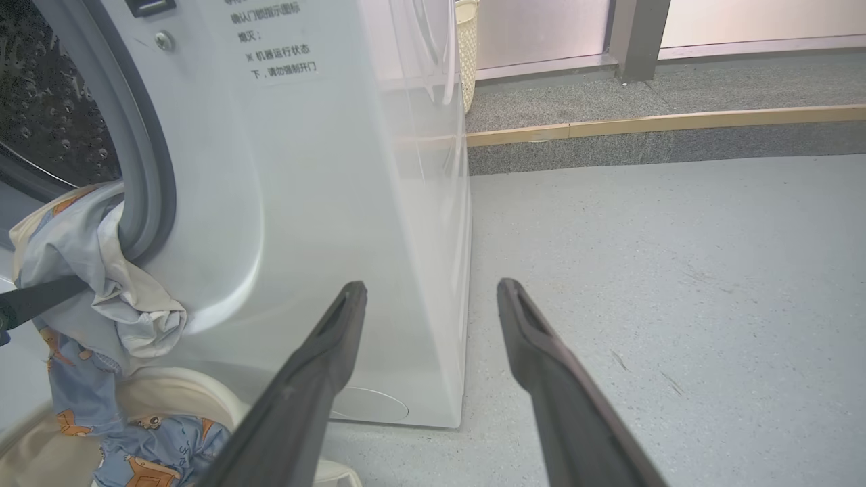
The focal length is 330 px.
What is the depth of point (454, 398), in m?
0.353
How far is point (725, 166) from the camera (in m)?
0.772
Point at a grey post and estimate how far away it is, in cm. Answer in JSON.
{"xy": [630, 24], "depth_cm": 82.4}
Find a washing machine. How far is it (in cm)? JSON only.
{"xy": [266, 110], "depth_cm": 14.9}
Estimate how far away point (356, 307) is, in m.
0.094
